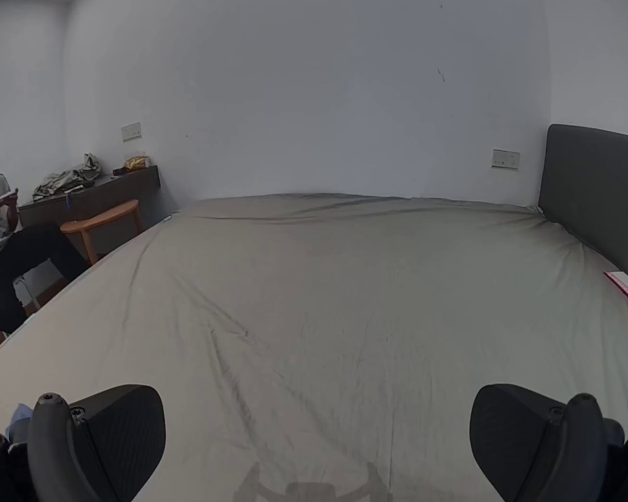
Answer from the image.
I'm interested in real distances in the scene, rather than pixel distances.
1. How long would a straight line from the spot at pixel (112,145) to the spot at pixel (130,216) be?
72.2 cm
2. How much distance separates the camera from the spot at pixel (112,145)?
141.8 cm
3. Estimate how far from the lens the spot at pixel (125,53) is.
113.5 cm
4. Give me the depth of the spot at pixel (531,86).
94.3 cm
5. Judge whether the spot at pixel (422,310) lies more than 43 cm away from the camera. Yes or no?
yes
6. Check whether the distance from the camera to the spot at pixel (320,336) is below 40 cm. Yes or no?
no
